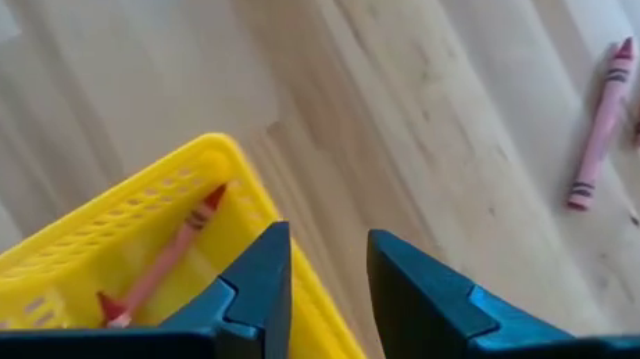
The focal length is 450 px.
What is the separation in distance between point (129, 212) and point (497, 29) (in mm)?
193

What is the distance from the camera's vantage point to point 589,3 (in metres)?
0.235

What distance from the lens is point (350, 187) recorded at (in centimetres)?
21.6

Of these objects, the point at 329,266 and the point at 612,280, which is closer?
the point at 329,266

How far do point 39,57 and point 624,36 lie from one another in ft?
0.942

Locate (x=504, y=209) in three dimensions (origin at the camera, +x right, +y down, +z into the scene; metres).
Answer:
(0.092, 0.015, 0.230)

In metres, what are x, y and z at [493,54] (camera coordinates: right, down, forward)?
(0.086, -0.062, 0.227)

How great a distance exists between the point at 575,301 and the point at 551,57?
126 millimetres

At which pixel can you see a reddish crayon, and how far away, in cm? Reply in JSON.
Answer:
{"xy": [167, 262], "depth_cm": 19.4}

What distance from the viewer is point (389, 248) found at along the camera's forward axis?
9.3cm

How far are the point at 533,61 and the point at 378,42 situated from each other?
0.081 m

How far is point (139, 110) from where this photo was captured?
198 mm

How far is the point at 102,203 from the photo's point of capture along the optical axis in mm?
143

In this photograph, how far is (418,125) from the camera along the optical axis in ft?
0.726

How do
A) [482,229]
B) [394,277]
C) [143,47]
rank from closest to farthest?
[394,277] < [143,47] < [482,229]

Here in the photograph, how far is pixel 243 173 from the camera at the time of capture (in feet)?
0.504

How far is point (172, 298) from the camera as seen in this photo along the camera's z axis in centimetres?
20.0

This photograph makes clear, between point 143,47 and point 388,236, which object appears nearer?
point 388,236
